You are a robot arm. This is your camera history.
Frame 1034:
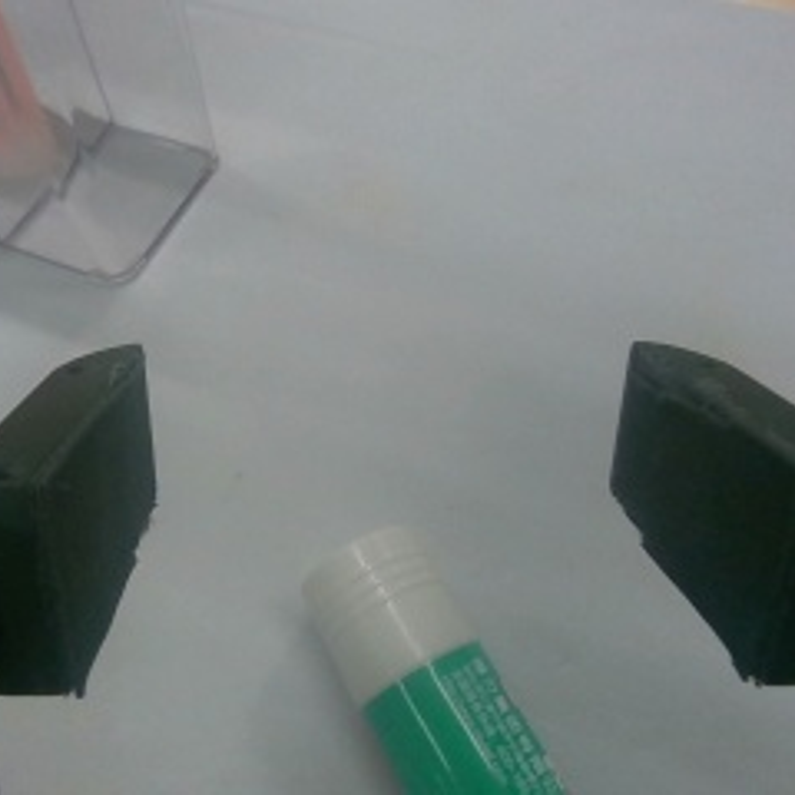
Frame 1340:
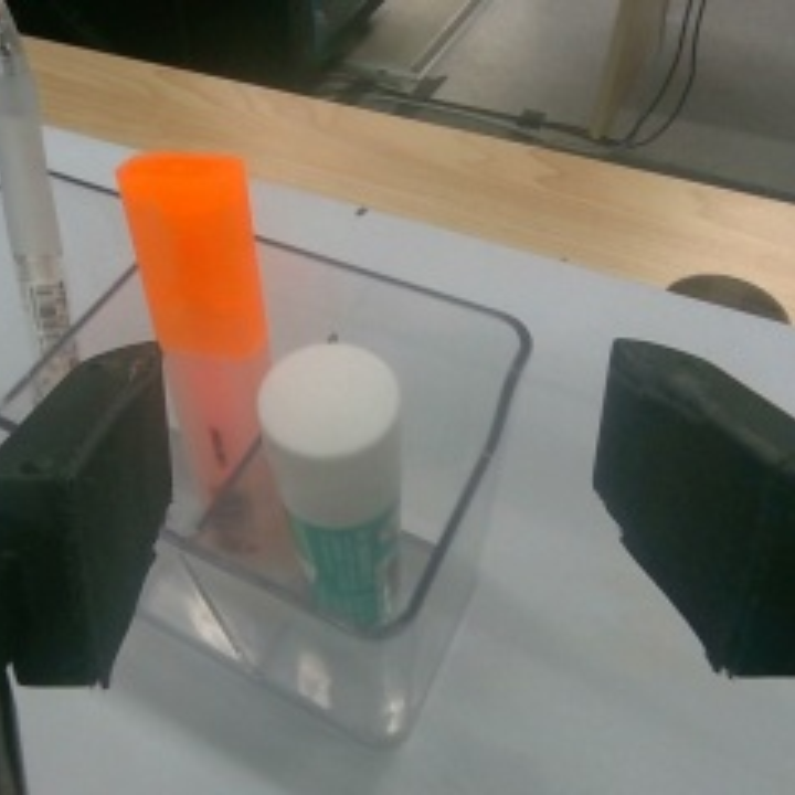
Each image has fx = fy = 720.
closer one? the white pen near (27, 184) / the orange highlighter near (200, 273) The orange highlighter is closer.
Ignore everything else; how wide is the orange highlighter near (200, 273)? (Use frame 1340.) Approximately 2.4 centimeters.
